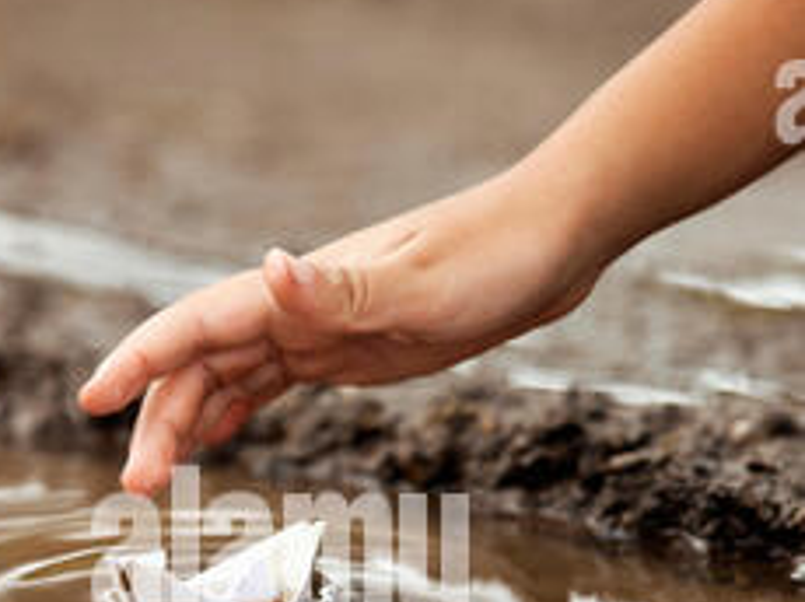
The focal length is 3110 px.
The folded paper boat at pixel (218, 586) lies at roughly 0.859 m from the camera.
